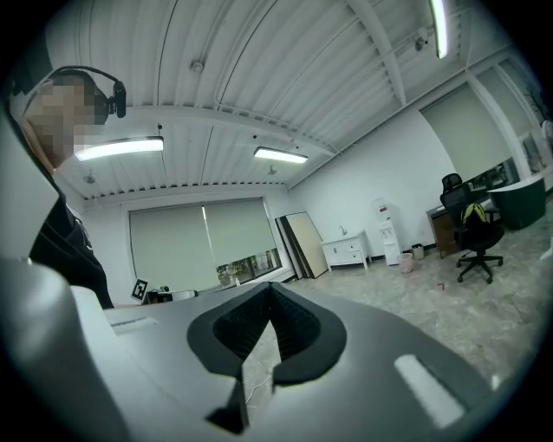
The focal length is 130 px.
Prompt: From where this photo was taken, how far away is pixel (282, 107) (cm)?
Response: About 153.1 centimetres from the camera.

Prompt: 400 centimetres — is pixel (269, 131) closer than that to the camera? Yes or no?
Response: Yes

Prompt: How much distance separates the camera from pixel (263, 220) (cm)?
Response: That's 390.0 centimetres.

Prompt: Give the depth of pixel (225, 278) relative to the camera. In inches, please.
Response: I'd say 113.3 inches.

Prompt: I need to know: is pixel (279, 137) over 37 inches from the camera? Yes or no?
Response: Yes

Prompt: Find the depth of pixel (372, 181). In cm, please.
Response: It's about 252.5 centimetres away.

